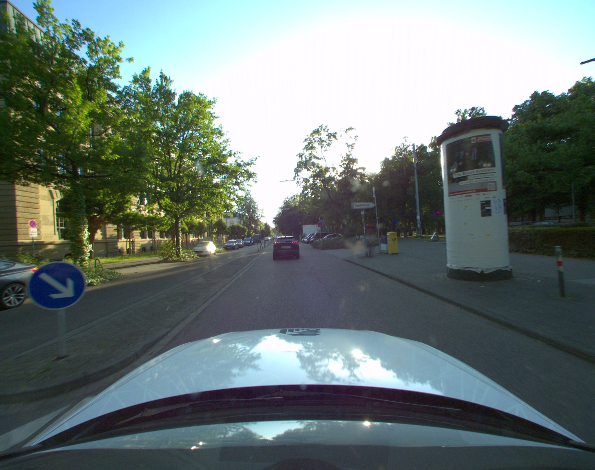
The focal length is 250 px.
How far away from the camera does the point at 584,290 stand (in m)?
4.91

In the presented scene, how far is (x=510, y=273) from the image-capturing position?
686 cm

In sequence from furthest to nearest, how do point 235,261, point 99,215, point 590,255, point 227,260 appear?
point 99,215 → point 227,260 → point 235,261 → point 590,255

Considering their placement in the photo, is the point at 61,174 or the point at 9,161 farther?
the point at 61,174

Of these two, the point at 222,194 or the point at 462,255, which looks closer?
the point at 462,255

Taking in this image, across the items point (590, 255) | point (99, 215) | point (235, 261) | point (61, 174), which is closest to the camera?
point (590, 255)

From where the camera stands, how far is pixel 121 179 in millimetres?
11910

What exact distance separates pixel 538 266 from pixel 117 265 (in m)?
23.0

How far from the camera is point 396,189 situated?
107 ft

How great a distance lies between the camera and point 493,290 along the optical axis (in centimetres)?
552

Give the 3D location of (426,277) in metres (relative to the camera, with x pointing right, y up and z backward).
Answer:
(3.86, -1.26, -7.45)

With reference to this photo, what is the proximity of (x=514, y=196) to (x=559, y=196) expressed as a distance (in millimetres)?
4188

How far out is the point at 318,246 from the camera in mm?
27017

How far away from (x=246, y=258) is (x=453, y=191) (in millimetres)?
13891

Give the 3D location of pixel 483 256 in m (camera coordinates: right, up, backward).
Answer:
(4.80, -0.55, -6.44)

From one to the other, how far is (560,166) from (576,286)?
1428 centimetres

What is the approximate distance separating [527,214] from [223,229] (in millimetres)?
59643

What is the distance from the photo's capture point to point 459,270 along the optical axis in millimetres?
6779

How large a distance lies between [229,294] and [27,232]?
22.2m

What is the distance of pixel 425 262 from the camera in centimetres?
1022

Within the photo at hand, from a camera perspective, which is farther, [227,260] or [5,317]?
[227,260]

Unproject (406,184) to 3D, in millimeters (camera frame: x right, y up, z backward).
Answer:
(13252, 6029, -30206)

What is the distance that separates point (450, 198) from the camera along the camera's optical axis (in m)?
6.96
